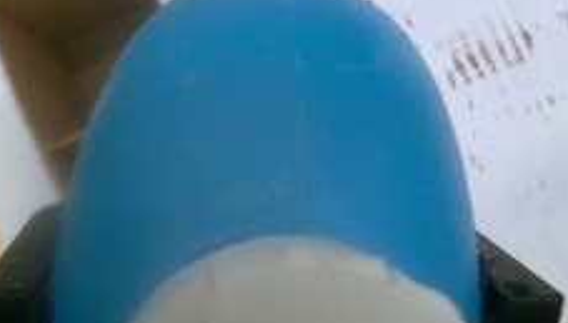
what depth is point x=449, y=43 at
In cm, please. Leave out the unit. 48.7
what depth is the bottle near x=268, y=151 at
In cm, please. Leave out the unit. 8.1
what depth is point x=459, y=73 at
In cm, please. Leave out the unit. 48.8
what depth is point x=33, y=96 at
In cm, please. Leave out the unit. 32.9
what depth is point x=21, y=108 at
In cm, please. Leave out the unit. 29.7
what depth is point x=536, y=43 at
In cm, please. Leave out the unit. 49.2
